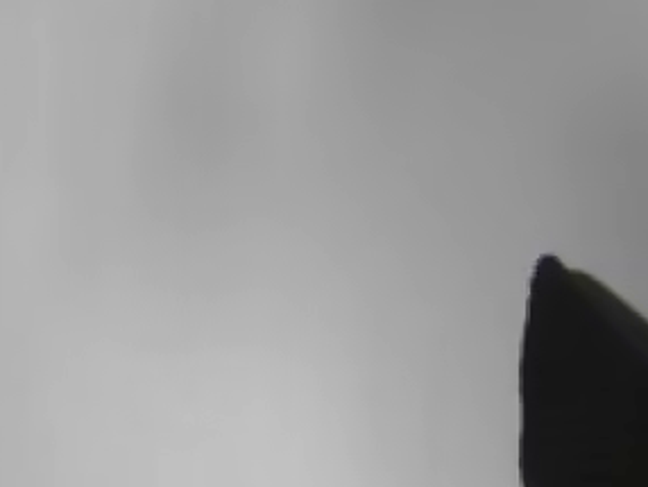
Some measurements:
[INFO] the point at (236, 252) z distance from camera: 26.2 cm
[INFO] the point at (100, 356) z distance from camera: 26.3 cm
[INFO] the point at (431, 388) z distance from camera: 25.9 cm
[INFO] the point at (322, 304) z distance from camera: 26.1 cm
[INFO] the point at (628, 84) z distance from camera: 25.8 cm
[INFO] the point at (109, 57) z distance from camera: 26.5 cm
